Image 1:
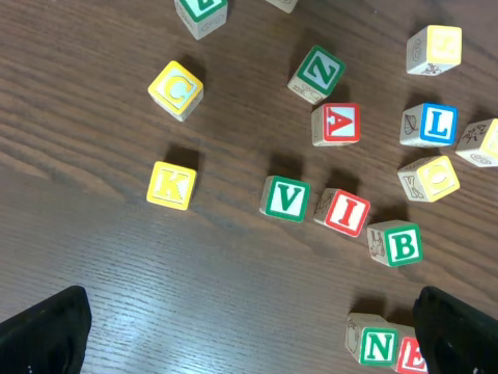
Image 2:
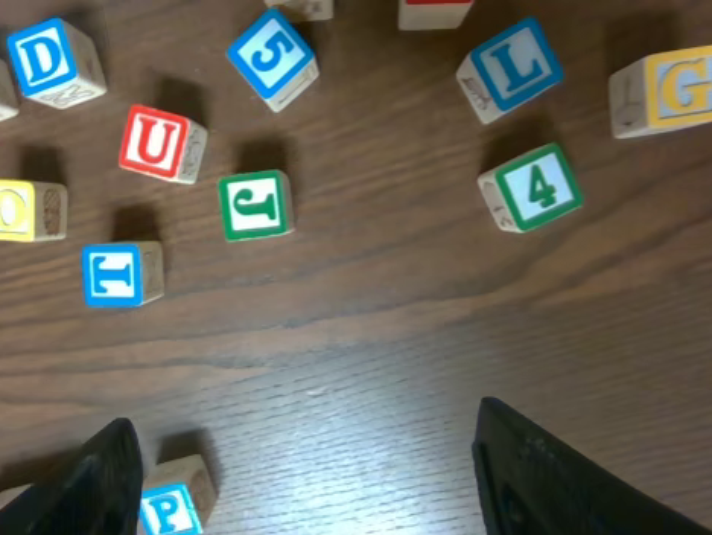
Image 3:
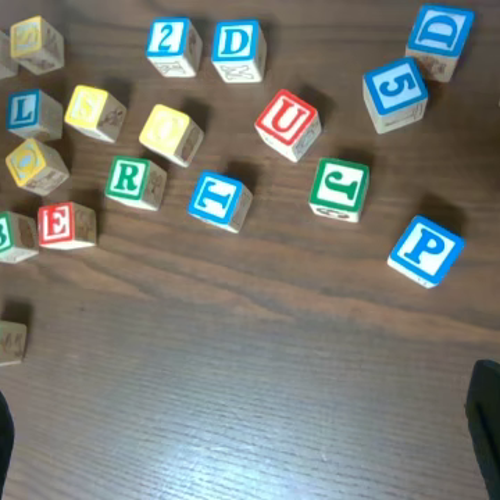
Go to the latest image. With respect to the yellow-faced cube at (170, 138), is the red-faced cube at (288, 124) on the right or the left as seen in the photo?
Right.
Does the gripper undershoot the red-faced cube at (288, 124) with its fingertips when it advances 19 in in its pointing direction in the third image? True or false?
False.
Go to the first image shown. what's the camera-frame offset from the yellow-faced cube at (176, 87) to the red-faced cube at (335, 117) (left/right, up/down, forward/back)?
4.6 in right / 0.7 in down / 0.6 in forward.
